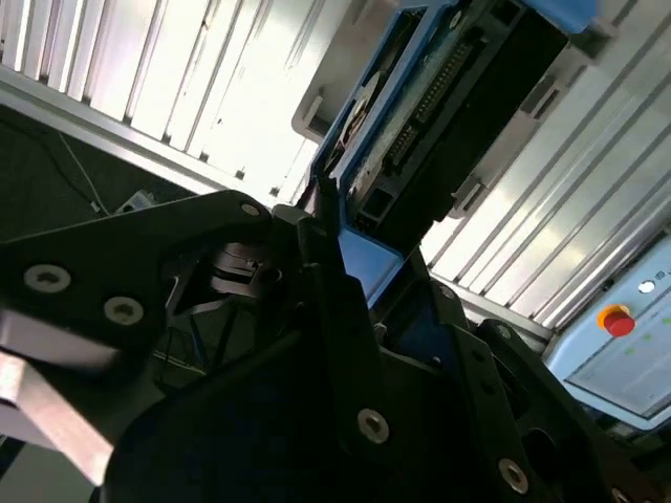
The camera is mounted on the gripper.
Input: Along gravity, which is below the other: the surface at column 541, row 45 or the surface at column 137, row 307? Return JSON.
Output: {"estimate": "surface at column 541, row 45"}
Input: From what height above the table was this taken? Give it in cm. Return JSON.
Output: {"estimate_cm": 41.3}
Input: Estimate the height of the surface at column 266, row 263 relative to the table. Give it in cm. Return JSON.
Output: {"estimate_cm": 32.0}
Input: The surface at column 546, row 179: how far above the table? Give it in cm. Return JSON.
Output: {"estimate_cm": 0.0}
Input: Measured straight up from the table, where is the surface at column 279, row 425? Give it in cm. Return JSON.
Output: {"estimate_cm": 36.9}
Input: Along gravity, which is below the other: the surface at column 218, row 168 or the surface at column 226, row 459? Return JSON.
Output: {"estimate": "surface at column 218, row 168"}
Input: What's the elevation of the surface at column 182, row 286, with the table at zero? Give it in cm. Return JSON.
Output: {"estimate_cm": 33.2}
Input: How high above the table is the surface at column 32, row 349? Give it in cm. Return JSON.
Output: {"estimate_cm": 36.7}
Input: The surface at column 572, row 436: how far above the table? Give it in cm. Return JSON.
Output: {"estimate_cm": 35.4}
